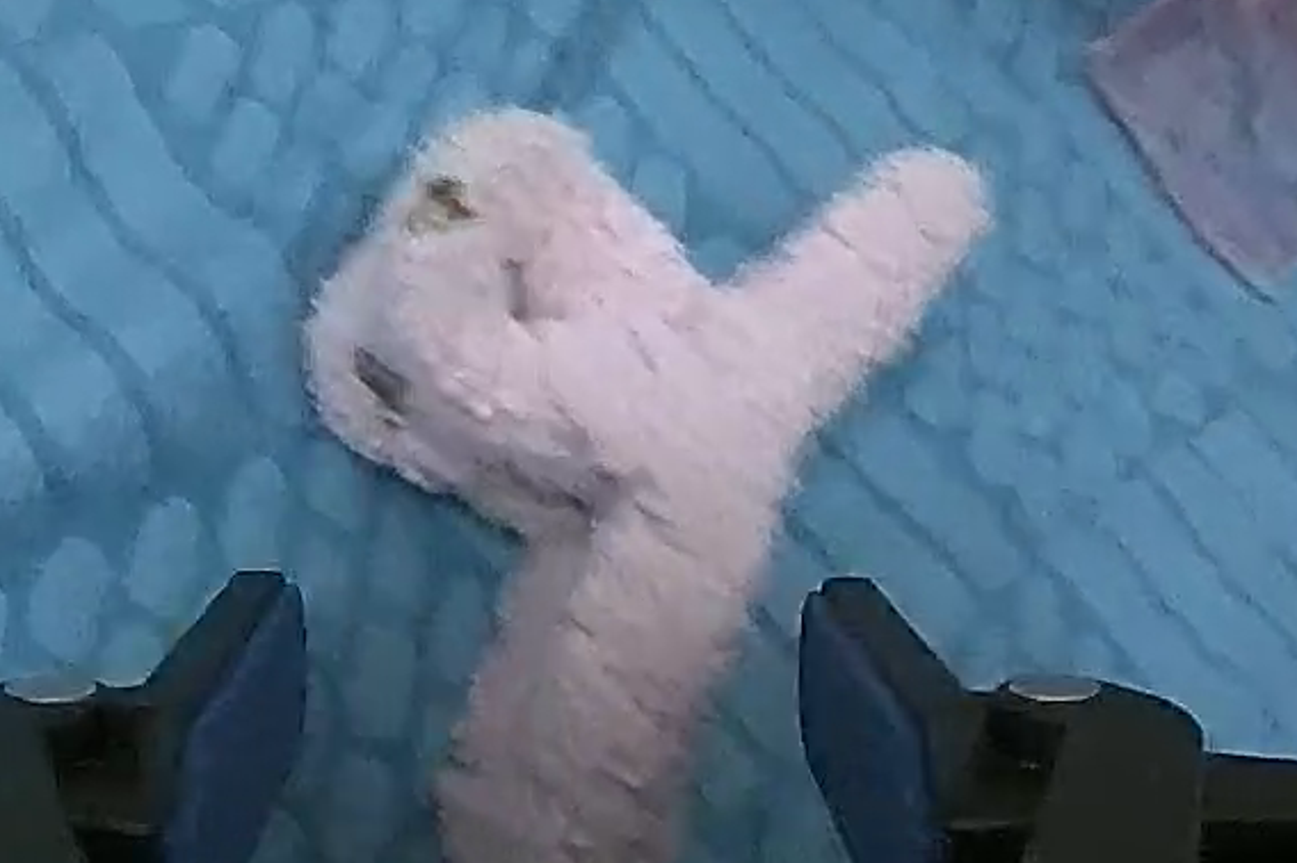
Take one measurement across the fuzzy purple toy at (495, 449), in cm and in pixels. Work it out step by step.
Real size ~ 5.4 cm
Opposite edges: (305, 356), (767, 582)
Apparent size = sqrt((767 - 305)**2 + (582 - 356)**2) = 514 px
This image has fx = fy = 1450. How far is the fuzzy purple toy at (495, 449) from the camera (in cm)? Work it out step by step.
Distance = focal length * real size / apparent size = 1450 * 5.4 / 514 = 15.2 cm
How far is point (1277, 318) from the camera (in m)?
0.206
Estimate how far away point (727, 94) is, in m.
0.189
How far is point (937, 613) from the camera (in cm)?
16.5
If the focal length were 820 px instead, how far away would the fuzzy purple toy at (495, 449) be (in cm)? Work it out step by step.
Distance = focal length * real size / apparent size = 820 * 5.4 / 514 = 8.6 cm
